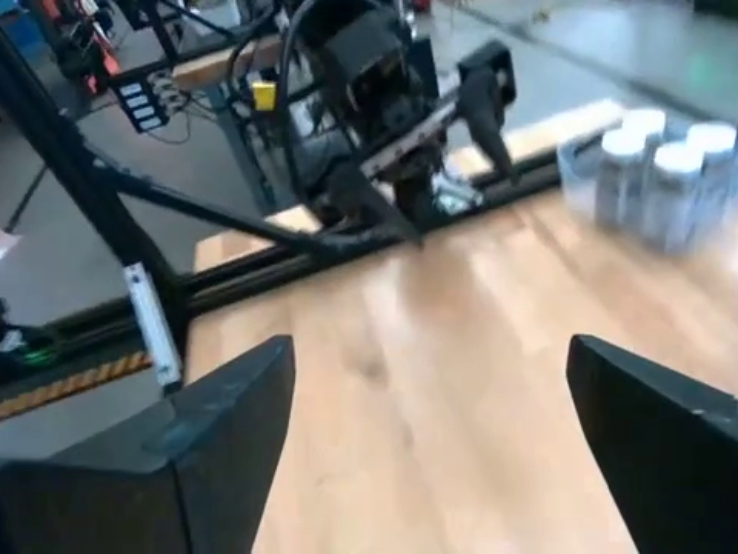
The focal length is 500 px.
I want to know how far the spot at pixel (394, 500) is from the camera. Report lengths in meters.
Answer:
around 0.431 meters
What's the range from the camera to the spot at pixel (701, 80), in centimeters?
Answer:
around 243.2 centimeters
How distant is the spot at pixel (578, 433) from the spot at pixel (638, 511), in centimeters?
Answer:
around 38.6 centimeters
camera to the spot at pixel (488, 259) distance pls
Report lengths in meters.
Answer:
around 0.627 meters
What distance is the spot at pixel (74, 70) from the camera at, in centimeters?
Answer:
around 158.6 centimeters
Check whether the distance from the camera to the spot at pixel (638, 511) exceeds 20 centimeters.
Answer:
nope
